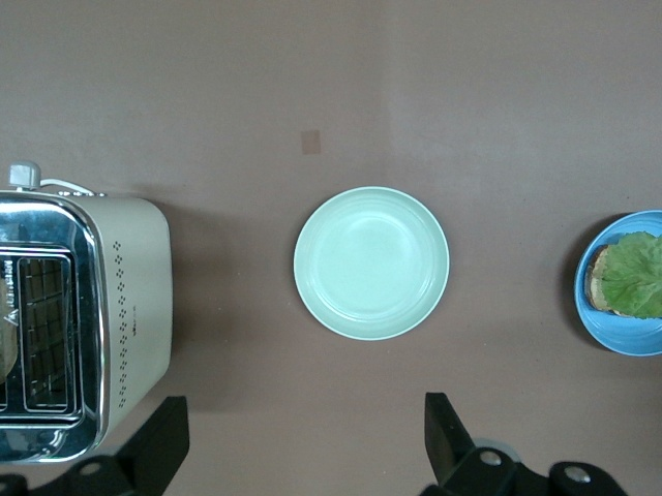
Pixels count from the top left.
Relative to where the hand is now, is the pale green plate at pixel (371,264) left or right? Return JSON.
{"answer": "right"}
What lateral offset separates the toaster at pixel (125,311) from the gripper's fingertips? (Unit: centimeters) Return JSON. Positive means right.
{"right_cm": -19.5}
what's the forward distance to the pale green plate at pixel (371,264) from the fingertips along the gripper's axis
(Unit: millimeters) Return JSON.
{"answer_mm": 370}
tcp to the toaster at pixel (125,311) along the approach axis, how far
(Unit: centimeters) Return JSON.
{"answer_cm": 22.7}
